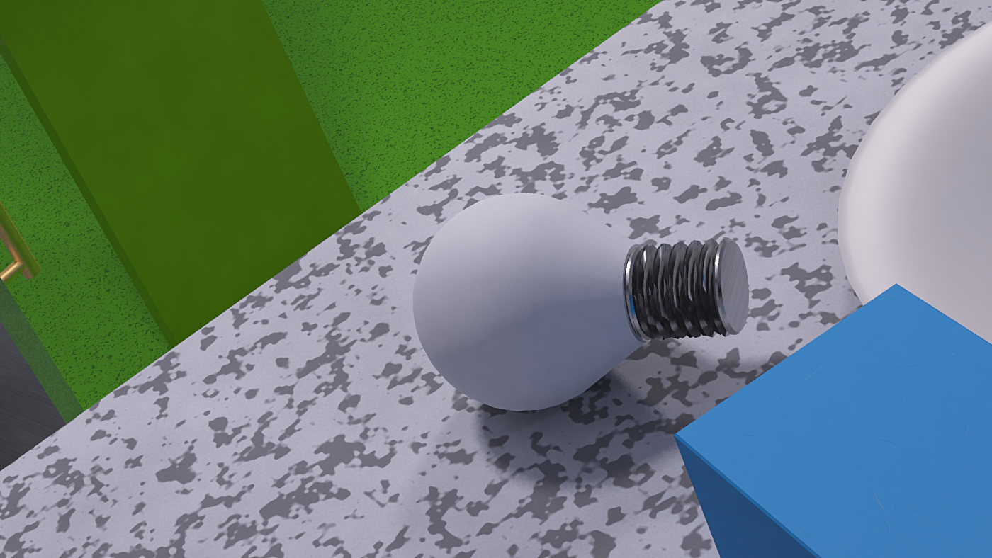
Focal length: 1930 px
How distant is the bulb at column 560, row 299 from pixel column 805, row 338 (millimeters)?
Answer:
72
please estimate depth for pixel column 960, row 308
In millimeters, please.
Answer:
488
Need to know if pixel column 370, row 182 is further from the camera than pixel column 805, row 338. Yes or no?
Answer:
yes
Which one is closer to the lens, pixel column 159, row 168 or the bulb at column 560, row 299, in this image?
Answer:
bulb at column 560, row 299
